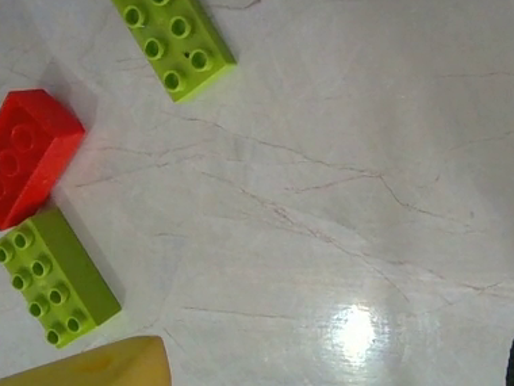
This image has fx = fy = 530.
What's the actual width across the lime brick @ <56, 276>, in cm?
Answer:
Best guess: 4cm.
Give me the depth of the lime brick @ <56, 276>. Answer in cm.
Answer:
About 26cm from the camera.
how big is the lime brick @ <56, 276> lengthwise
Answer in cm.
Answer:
It's about 6cm long.
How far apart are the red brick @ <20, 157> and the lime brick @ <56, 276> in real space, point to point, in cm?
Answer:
The distance is about 6cm.
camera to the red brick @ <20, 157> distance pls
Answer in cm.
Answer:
It's roughly 25cm from the lens.
